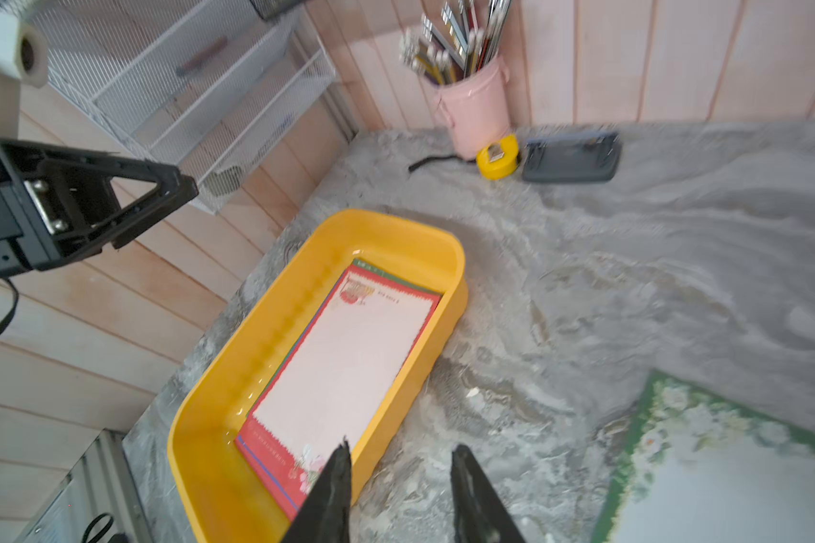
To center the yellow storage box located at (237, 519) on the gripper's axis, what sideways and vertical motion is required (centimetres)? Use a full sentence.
Aligning the claw with the yellow storage box located at (237, 519) in the gripper frame takes 16.2 centimetres to the left and 24.4 centimetres down.
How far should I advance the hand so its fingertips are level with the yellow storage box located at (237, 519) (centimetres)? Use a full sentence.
The fingertips would draw even with the yellow storage box located at (237, 519) after a forward move of 12.0 centimetres.
